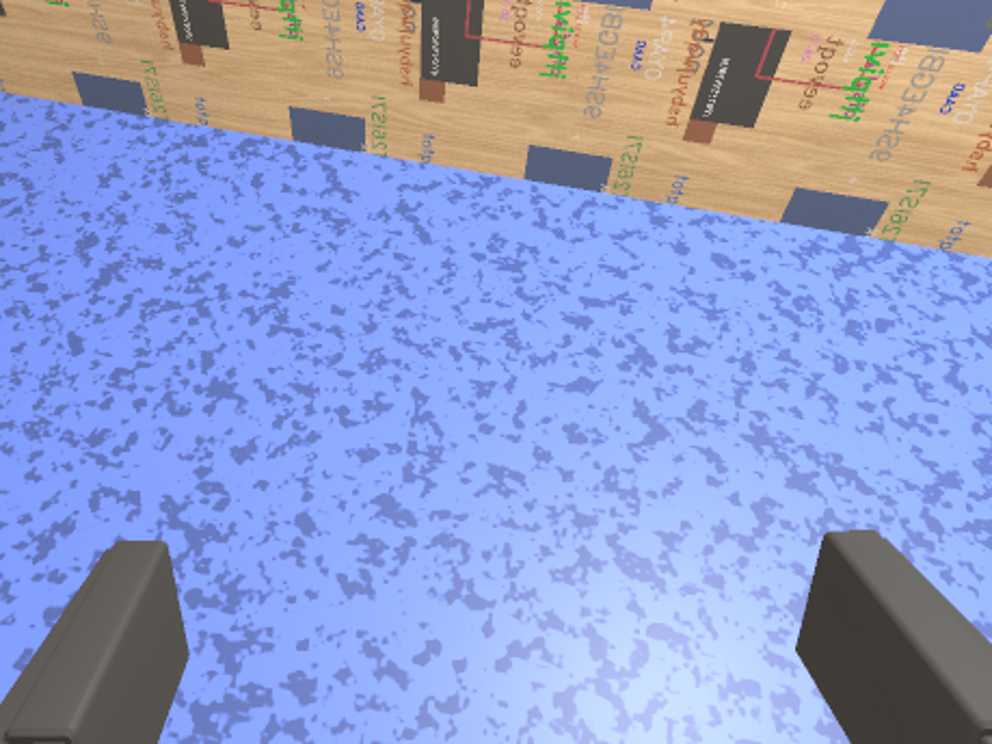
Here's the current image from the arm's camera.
Laterally, pixel (x=184, y=729) lies away from the gripper tips by 6.7 centimetres to the left.
The TCP must translate sideways to align with pixel (x=271, y=623), by 4.9 centimetres to the left.
To reach pixel (x=658, y=416), the hand has to go right.
The distance from the camera to pixel (x=658, y=416) is 25.1 centimetres.
The axial distance from the jaws to pixel (x=184, y=729) is 5.1 centimetres.
Depth-wise, along the approach, pixel (x=271, y=623) lies in front of the fingers by 7.5 centimetres.
